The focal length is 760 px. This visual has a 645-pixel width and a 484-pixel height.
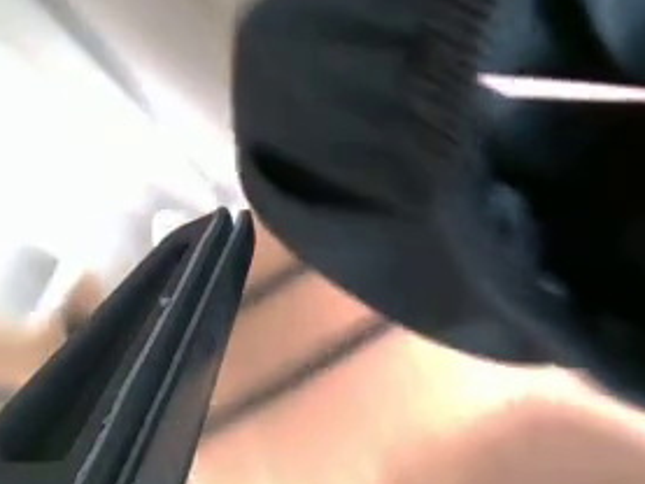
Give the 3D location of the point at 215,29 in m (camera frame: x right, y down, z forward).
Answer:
(-0.131, -0.275, 1.038)

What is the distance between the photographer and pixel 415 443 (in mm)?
1255

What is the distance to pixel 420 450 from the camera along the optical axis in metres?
1.250

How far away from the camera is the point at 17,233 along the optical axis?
1.114 meters

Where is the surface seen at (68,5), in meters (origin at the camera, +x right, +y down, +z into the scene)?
(-0.250, -0.239, 0.843)

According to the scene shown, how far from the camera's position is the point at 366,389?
129.9 centimetres

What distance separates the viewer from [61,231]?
3.863 ft

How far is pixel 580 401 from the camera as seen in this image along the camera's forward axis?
1.220m

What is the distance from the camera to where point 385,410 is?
1282mm

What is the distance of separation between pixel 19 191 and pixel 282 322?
0.477 m

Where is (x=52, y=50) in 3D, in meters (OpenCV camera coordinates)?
(-0.275, -0.200, 0.872)

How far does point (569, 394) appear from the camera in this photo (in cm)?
122.9

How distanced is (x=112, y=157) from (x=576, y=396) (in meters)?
0.803

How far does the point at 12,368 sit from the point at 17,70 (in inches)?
26.52

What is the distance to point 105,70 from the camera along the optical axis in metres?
0.928
